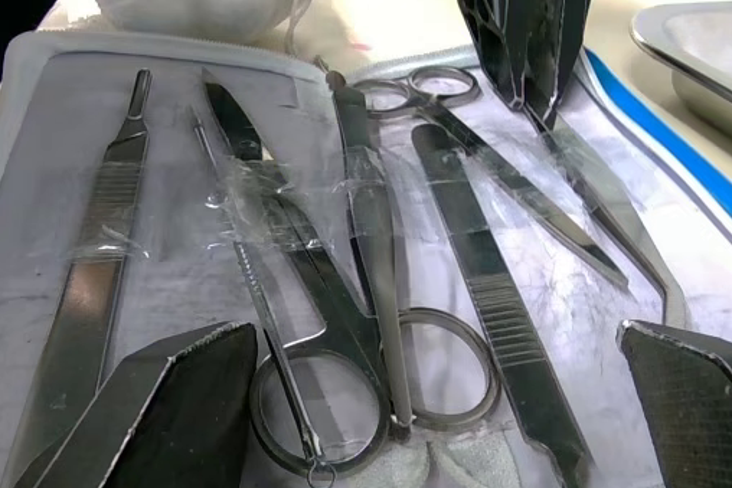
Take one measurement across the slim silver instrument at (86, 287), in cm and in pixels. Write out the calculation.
Real span ≈ 1.0 cm
Endpoints: (66, 281), (116, 296)
Span in pixels = √((116 - 66)² + (296 - 281)²) = 52 px
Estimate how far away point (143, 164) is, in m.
0.14
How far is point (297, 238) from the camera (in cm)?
12.6
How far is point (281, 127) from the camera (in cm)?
16.1
